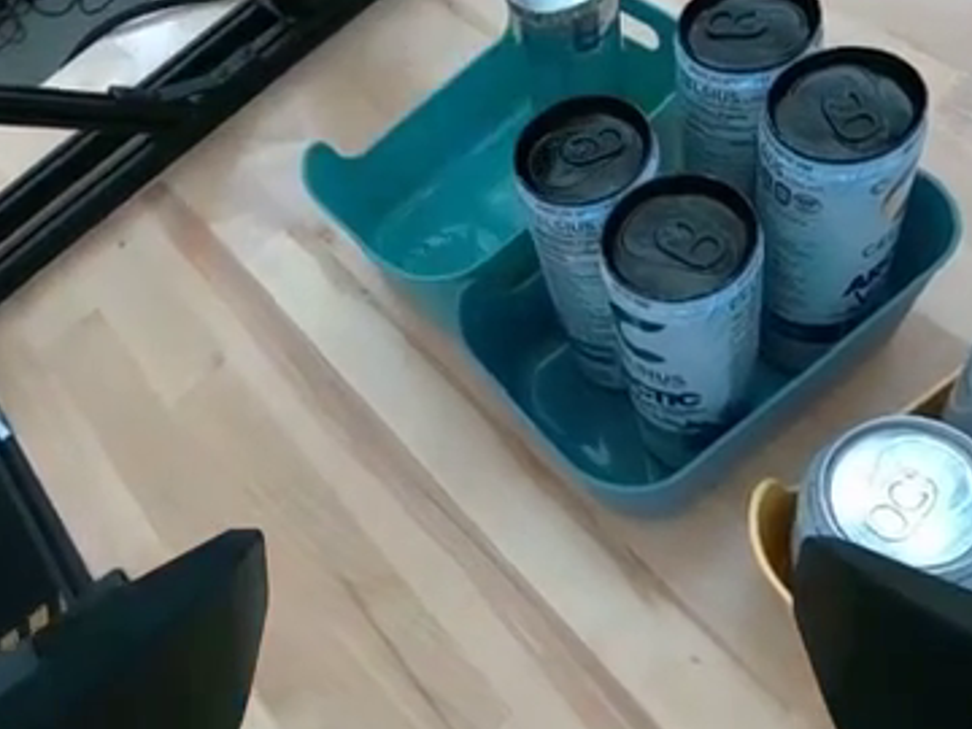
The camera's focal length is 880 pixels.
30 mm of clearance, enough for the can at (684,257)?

No.

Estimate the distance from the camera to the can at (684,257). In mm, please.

305 mm.

